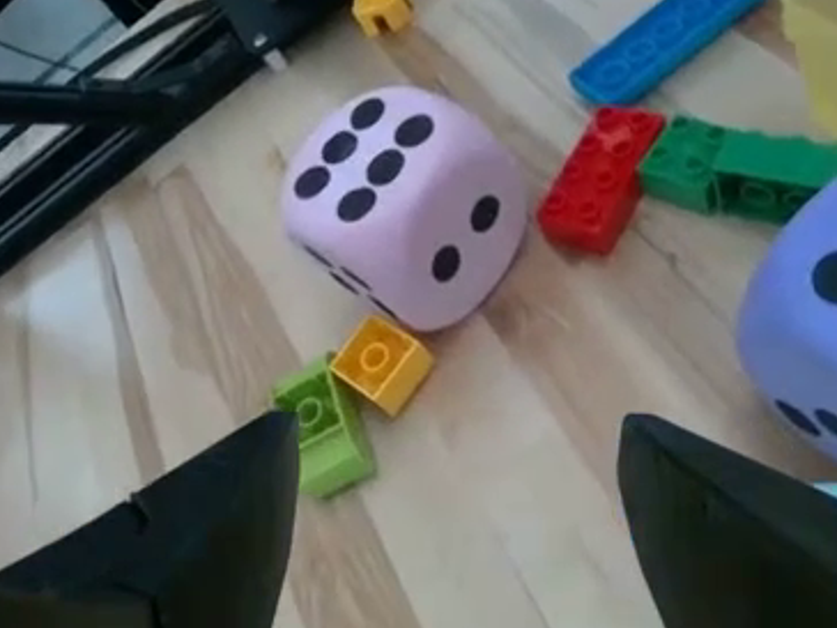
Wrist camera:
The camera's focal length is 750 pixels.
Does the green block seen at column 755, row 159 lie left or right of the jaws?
right
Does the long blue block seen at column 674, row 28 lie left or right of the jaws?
right
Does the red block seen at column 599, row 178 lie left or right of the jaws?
right
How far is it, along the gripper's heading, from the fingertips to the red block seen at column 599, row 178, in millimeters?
226
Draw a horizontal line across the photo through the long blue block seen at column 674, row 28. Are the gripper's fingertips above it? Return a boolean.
false
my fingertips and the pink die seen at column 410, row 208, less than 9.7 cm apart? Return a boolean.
false
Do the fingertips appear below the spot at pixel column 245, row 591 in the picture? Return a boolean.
false
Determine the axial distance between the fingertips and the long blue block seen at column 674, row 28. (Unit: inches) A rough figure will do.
11
